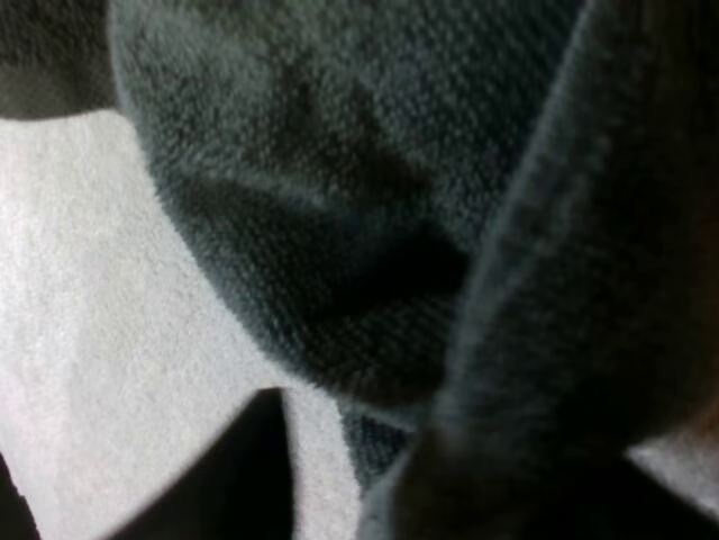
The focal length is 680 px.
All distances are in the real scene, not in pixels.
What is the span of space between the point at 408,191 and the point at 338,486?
12.6 centimetres

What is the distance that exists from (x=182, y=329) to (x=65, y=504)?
292mm

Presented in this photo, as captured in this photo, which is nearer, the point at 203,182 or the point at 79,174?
the point at 203,182

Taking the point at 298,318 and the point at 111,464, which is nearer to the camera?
the point at 298,318

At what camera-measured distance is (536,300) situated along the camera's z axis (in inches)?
3.56

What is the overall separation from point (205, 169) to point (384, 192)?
0.120ft

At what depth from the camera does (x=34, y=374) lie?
0.451 meters

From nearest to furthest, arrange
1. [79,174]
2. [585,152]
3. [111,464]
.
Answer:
[585,152], [79,174], [111,464]

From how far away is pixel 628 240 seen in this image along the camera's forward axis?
0.285ft

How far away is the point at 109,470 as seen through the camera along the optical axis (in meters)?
0.383

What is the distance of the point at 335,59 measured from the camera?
109 millimetres

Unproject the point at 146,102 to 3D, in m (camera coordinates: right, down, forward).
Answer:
(-0.043, -0.035, 0.134)

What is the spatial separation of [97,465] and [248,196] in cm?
33.0

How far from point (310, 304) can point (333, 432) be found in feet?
0.320

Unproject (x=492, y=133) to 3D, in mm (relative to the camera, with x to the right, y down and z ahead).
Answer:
(18, -22, 100)

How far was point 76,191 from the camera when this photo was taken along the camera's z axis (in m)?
0.306

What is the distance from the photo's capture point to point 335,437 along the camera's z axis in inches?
8.06

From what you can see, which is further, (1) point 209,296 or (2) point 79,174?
(2) point 79,174

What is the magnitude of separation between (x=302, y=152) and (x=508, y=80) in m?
0.037

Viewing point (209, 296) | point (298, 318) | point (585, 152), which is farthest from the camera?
point (209, 296)

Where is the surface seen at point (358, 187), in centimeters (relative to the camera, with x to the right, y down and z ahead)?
(-0.1, -1.6, 11.4)

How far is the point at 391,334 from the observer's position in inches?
4.41

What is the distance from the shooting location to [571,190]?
0.089 meters
